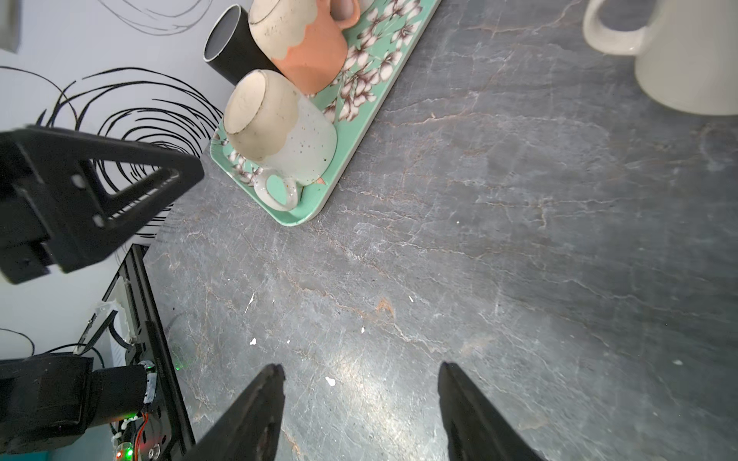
If you covered the half of the photo that doesn't show the black mug at (231,53), which half would stay visible, left or right? Left.
Gust hitting the black mug at (231,53) on its centre-facing side: would it move left or right in the photo? Left.
